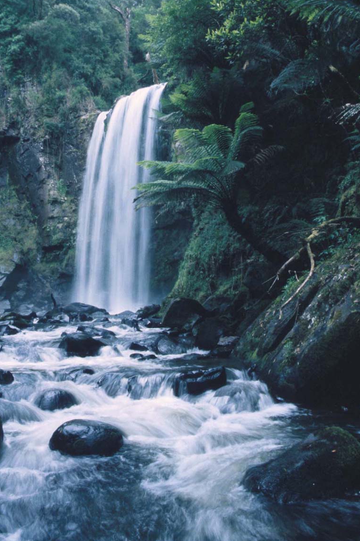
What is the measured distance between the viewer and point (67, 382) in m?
5.54

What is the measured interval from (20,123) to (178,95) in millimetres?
12455

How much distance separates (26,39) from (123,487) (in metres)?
20.4

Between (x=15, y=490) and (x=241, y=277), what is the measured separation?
587 centimetres

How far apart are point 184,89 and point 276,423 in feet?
20.5

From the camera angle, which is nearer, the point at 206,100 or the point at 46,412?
the point at 46,412

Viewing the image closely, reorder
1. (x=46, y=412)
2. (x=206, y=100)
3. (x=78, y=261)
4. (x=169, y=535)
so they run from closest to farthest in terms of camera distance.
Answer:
1. (x=169, y=535)
2. (x=46, y=412)
3. (x=206, y=100)
4. (x=78, y=261)

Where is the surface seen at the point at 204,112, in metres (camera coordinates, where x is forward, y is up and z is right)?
(7.85, 3.23, 0.49)

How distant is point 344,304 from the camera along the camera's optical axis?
417 centimetres

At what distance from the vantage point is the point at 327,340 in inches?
163

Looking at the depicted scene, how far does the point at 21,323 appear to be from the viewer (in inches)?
411

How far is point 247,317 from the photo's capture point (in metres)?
6.96

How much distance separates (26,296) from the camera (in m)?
16.2

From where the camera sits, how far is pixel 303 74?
569 centimetres

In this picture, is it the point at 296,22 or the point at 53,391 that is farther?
the point at 296,22

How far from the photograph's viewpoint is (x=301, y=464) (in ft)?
8.88

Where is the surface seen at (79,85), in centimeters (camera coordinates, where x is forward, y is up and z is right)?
(1807, 865, -467)

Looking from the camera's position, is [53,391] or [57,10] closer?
[53,391]

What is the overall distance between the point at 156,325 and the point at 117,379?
416 centimetres

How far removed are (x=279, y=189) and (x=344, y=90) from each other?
2068 millimetres

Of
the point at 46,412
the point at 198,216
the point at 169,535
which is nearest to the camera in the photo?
the point at 169,535

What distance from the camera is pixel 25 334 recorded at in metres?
9.30

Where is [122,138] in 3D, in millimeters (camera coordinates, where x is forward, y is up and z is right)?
(15827, 5401, -2348)
